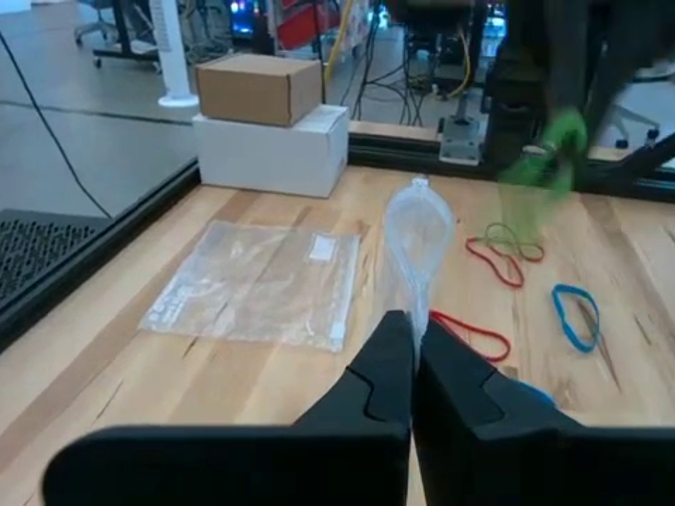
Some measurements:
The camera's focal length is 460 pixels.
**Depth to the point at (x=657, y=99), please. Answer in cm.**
I'd say 302.3 cm.

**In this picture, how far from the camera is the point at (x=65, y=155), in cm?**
That's 260.3 cm.

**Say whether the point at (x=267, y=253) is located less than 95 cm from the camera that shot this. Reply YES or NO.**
YES

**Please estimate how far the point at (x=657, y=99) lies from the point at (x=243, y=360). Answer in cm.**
It's about 372.4 cm.

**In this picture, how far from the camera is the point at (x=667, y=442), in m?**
Estimated at 0.033 m.

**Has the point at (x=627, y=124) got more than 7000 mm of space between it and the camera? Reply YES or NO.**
NO

